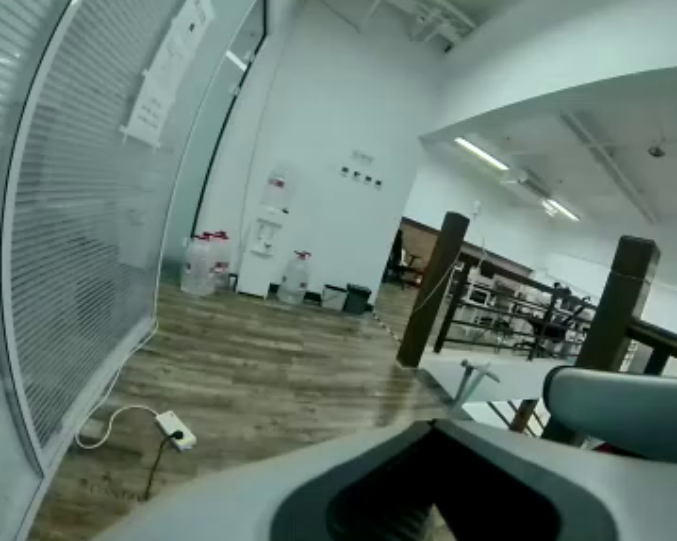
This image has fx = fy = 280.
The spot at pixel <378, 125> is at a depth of 2.94 m.
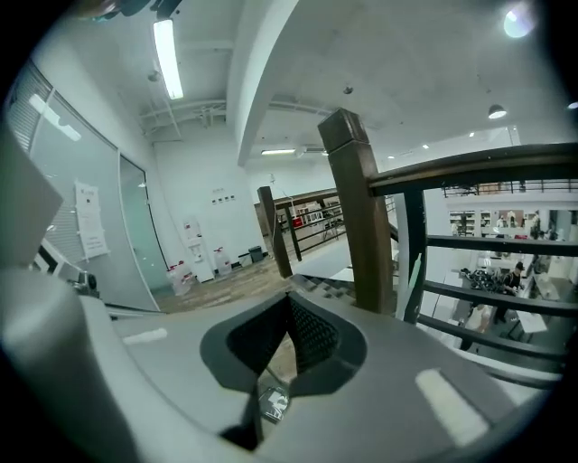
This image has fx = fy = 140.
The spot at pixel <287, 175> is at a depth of 5.51 m.
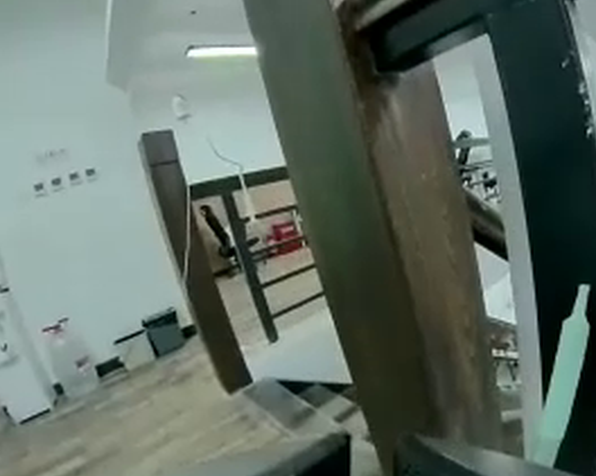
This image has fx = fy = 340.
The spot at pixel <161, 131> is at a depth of 1.55 m.
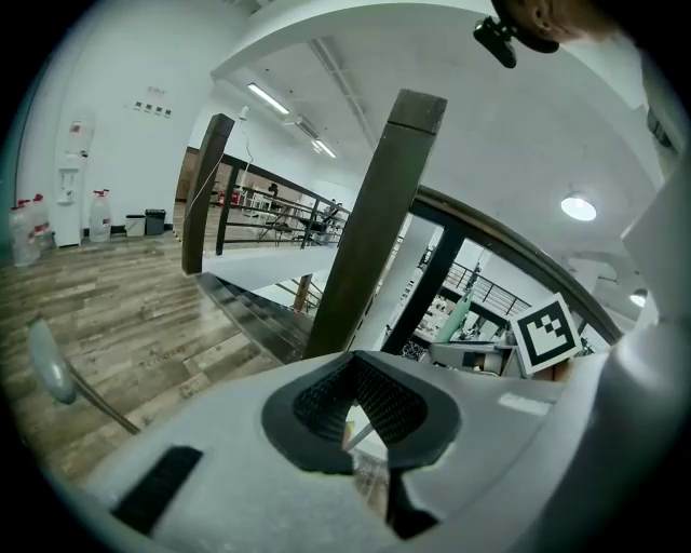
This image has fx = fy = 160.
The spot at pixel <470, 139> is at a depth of 2.46 m.
